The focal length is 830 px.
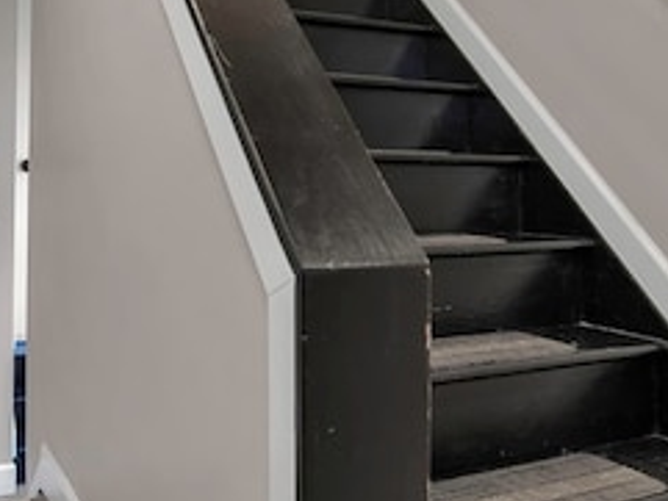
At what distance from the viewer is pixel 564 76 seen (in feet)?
6.70

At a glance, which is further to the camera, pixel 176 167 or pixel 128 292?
pixel 128 292

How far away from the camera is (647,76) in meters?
1.83

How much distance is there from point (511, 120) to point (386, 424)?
1413 millimetres

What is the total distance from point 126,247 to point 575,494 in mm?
913

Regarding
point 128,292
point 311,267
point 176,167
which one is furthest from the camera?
point 128,292

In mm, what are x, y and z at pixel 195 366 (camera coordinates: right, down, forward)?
(-204, 166, 1218)

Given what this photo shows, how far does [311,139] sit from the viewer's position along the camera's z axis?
1.05 meters

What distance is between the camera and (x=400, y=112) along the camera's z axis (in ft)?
7.14

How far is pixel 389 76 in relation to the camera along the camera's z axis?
7.88 feet

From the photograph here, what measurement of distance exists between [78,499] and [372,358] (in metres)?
1.34

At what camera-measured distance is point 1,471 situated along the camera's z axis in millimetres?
3733

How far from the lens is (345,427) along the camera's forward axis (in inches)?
35.9

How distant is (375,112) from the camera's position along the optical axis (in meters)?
2.15

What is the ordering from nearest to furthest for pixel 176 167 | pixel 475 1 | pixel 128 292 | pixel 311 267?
pixel 311 267
pixel 176 167
pixel 128 292
pixel 475 1

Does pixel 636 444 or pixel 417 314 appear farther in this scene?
pixel 636 444

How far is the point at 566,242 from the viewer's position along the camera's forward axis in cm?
194

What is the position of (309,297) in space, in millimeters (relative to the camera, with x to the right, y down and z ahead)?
(-28, 47, 882)

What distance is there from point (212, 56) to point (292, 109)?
140mm

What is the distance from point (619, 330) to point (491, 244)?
348mm

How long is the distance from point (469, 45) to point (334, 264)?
1.58 metres

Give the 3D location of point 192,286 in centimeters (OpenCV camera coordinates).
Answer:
(-21, 5, 121)
